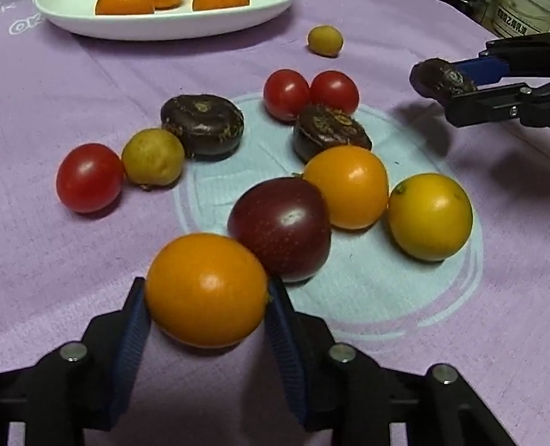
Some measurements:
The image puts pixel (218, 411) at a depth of 10.4 cm.
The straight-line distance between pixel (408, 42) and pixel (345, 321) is 28.5 cm.
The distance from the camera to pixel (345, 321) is 13.1 cm.
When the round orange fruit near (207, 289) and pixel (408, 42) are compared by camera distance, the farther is pixel (408, 42).
